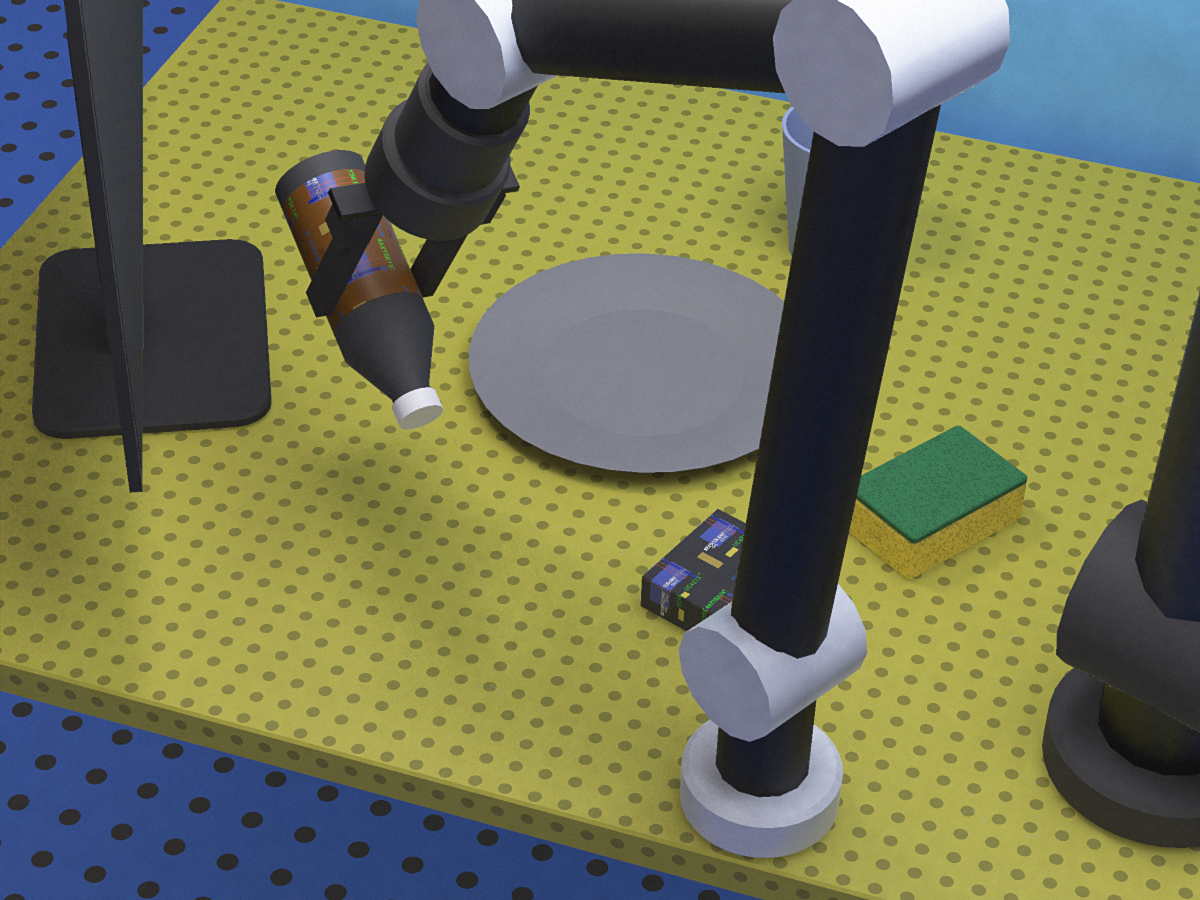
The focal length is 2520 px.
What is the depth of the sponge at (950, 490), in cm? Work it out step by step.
Physical size ≈ 11.6 cm
Endpoints: (861, 541), (1006, 460)
Size in the image = √((1006 − 861)² + (541 − 460)²) = 166 px
Distance = focal length × physical size ÷ size in the image = 2520 × 11.6 ÷ 166 = 176.1 cm
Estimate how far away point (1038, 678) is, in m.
1.634
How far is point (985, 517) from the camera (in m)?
1.717
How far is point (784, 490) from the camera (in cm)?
133.7
